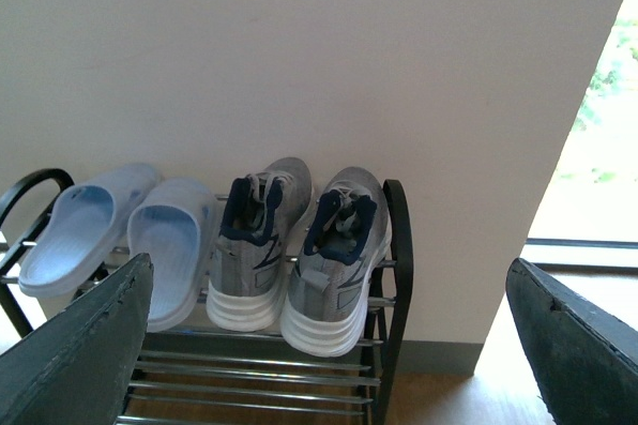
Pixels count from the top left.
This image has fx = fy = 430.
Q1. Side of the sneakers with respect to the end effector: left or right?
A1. left

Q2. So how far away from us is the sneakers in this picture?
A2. 42 centimetres

